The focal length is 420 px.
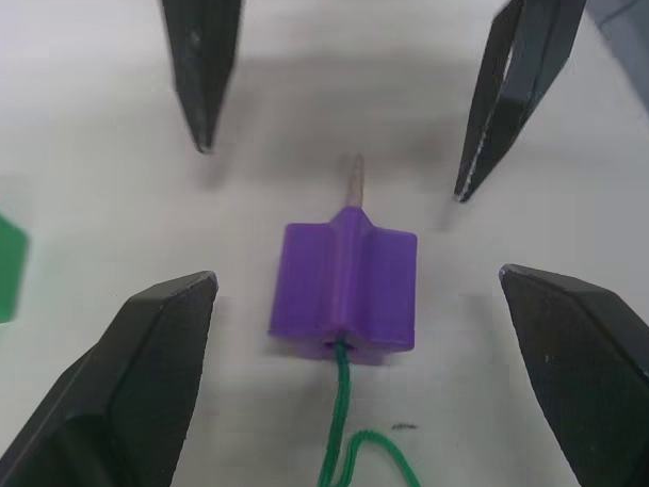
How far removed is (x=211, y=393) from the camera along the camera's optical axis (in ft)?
0.328

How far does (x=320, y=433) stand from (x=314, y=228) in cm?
4.8

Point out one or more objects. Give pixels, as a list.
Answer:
- green lace (336,441)

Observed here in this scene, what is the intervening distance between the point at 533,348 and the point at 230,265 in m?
0.077

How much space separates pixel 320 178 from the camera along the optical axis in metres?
0.131

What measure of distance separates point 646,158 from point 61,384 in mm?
165

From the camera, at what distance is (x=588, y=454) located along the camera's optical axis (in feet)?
0.224

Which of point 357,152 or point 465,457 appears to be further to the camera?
point 357,152

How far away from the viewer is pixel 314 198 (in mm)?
128

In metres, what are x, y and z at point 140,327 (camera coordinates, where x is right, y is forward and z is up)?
(-0.030, 0.068, -0.014)

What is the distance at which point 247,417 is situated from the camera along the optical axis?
3.84 inches

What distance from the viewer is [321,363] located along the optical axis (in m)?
0.104

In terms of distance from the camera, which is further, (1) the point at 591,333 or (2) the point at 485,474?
(2) the point at 485,474

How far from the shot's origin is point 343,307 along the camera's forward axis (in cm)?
8.7

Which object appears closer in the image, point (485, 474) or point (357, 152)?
point (485, 474)

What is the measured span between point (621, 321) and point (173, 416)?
0.077 m

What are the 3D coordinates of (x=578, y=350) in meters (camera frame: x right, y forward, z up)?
(0.043, 0.071, -0.018)

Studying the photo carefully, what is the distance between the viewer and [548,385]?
7.9cm
